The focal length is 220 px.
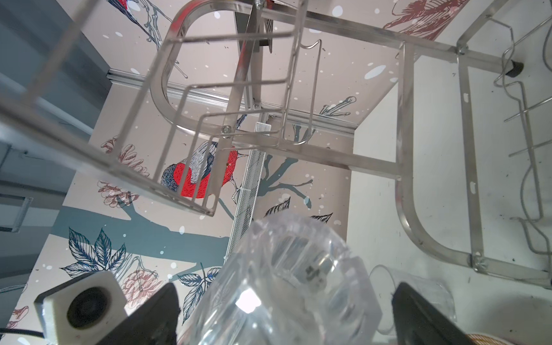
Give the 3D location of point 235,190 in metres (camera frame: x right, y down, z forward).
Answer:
(-0.141, 0.059, 0.787)

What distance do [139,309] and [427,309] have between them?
10.0cm

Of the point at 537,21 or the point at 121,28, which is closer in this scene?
the point at 537,21

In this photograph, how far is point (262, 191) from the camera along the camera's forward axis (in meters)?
0.792

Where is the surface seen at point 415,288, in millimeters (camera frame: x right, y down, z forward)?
(190, 147, 286)

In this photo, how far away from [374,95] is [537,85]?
0.462m

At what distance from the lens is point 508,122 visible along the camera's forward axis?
0.832 feet

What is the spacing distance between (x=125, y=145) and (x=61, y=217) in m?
0.282

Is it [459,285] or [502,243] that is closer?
[502,243]

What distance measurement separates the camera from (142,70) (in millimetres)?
811

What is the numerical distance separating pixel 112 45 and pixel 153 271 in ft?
2.287

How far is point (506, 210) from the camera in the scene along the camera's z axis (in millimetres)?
239

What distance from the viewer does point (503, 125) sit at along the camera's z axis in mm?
258

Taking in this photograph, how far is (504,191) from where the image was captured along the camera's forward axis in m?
0.245

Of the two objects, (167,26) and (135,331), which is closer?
(135,331)

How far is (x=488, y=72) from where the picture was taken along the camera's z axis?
0.291m

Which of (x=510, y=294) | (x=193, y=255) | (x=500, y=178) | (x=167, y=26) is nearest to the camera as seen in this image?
(x=510, y=294)

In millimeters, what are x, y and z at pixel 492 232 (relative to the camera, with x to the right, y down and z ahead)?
(264, 68, 250)

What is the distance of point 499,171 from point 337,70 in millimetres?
469

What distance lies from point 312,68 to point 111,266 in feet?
2.765

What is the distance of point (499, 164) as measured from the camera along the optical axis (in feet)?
0.838

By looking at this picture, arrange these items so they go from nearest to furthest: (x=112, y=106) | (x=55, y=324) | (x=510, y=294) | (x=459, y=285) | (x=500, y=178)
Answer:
(x=55, y=324), (x=510, y=294), (x=500, y=178), (x=459, y=285), (x=112, y=106)

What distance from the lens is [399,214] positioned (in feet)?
0.671
